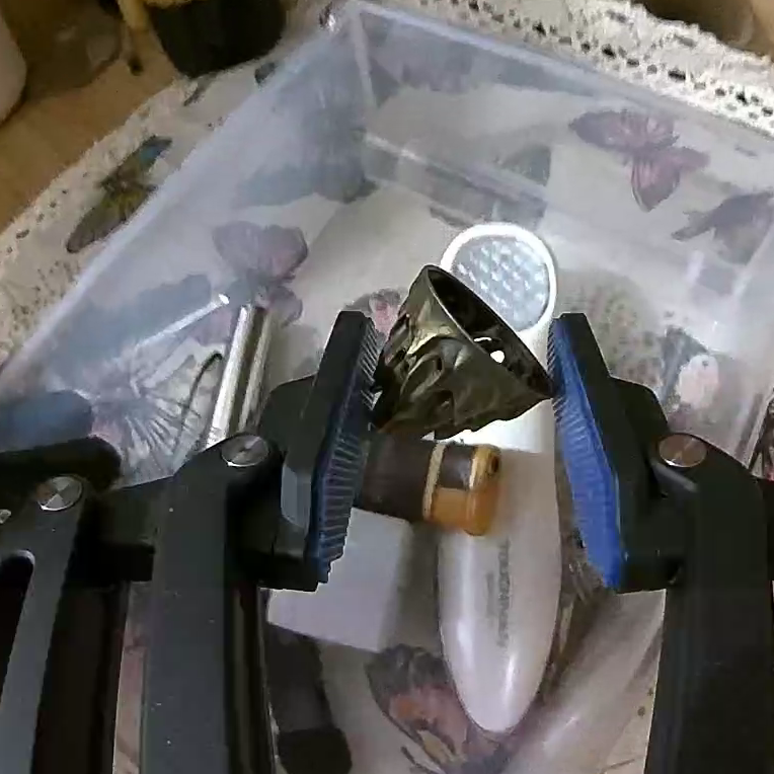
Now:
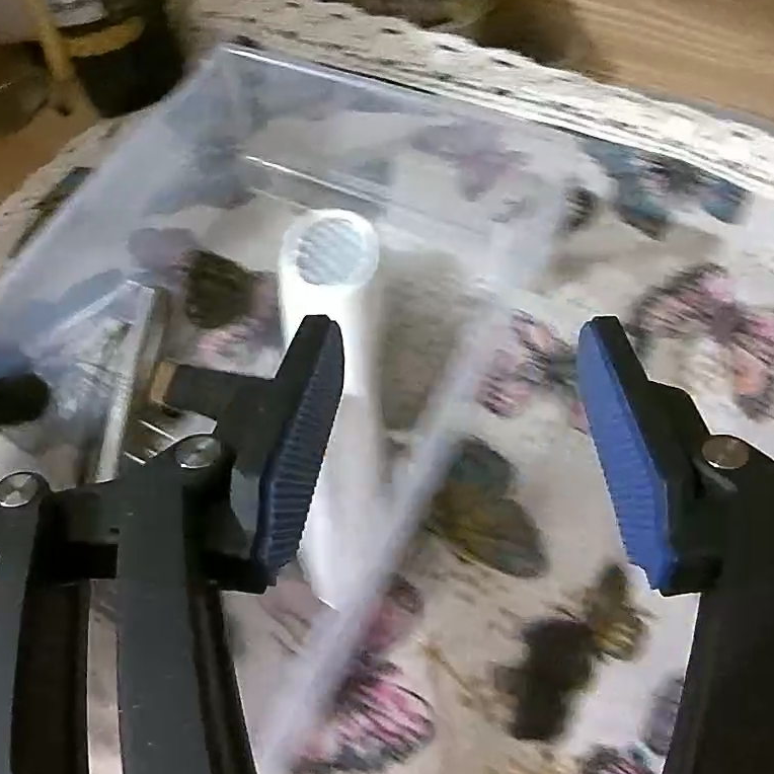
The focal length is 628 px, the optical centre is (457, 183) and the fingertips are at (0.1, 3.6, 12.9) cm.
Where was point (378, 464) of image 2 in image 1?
[550, 545]
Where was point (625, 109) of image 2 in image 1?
out of view
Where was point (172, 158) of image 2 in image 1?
[277, 135]
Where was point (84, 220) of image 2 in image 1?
[167, 214]
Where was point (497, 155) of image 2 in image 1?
[674, 153]
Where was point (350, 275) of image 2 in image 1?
[524, 311]
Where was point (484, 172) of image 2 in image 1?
[661, 173]
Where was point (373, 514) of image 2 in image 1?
[544, 615]
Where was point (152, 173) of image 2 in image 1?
[251, 153]
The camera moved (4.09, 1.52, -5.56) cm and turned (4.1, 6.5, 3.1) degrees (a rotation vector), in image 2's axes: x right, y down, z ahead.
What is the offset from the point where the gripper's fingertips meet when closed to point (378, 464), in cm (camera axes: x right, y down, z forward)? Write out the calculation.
In image 1: (550, 545)
Lens distortion: too large to triangulate
Estimated depth ≈ 19.1 cm
Right of the camera ≈ -2.6 cm
Down from the camera ≈ 9.2 cm
Offset = (right, down, depth) - fingertips = (-2.6, 9.2, 19.1) - (0.1, 3.6, 12.9) = (-2.7, 5.6, 6.2) cm
Between the fingers? no
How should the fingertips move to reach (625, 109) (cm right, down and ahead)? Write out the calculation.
In image 1: out of view, so can't triangulate
Estimated depth ≈ 32.0 cm
Right of the camera ≈ 8.8 cm
Down from the camera ≈ -3.9 cm
Offset = (right, down, depth) - fingertips = (8.8, -3.9, 32.0) - (0.1, 3.6, 12.9) = (8.7, -7.5, 19.1) cm
Between the fingers? no
